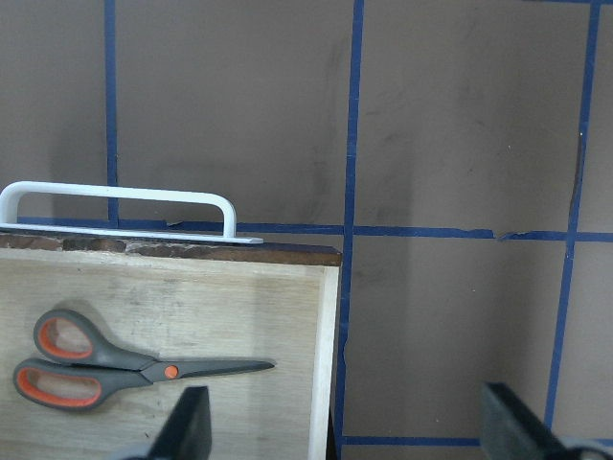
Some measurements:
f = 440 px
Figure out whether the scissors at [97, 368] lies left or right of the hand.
left

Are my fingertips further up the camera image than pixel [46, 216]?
no

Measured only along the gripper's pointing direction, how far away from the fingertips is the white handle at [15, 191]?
6.2 inches

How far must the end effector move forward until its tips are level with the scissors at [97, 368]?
7.2 inches

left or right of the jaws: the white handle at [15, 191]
left

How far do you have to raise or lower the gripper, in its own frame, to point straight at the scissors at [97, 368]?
down 2.7 inches

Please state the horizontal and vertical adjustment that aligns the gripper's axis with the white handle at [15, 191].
left 8.6 inches / up 2.8 inches

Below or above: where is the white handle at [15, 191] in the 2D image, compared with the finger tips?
above

